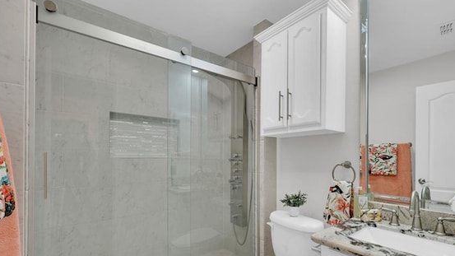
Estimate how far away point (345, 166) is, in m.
1.528
